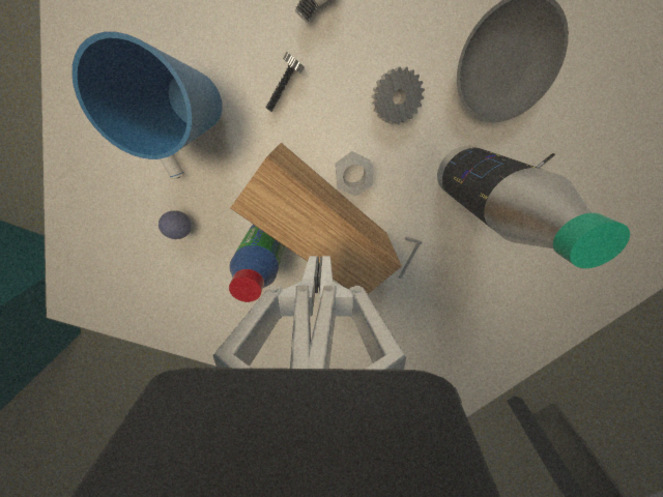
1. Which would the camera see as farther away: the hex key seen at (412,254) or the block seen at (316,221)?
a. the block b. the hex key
b
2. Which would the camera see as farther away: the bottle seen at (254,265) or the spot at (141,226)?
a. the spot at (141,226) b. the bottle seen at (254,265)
a
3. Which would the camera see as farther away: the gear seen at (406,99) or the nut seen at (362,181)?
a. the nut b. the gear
a
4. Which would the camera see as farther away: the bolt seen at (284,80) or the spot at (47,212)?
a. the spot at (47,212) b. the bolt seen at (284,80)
a
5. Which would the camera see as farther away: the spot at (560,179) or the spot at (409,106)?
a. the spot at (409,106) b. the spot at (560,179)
a
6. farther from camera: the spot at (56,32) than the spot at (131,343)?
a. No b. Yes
a
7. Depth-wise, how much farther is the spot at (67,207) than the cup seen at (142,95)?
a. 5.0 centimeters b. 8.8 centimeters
b
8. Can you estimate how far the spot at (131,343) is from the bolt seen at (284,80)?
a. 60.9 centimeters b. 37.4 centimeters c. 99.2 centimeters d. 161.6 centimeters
d
